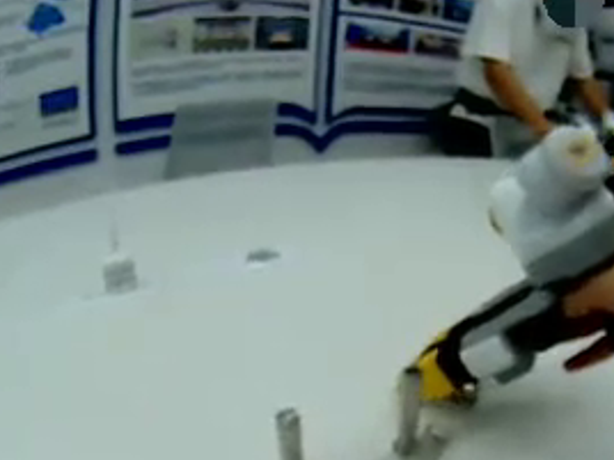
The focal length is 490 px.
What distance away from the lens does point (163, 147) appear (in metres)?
2.191

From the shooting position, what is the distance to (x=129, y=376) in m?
0.357

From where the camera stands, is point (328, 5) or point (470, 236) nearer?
point (470, 236)

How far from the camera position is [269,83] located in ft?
7.551

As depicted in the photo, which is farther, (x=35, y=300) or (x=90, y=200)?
(x=90, y=200)

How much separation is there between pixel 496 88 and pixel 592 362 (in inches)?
53.57

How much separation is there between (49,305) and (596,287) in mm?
525

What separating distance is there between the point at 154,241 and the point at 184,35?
1.701 metres

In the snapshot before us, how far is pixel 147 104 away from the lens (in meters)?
2.097

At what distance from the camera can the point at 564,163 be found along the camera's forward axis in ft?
0.707

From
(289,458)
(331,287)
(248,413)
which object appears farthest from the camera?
(331,287)

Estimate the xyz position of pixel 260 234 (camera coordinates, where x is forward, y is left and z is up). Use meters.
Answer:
(0.673, 0.065, -0.005)

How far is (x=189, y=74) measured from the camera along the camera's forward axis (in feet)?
7.004

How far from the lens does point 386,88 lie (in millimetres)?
2555

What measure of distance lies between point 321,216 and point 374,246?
159 millimetres

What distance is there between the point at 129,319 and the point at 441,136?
2599 mm

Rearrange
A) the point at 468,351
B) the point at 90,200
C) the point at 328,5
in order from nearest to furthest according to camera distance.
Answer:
the point at 468,351 → the point at 90,200 → the point at 328,5

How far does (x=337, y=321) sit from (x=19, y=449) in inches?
11.41

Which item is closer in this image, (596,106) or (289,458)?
(289,458)

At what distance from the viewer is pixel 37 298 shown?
0.516m

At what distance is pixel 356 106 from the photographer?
2.525 meters

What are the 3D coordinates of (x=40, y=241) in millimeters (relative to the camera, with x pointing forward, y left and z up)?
(736, 451, 12)

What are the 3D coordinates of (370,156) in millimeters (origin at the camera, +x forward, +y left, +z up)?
(2648, -329, 408)
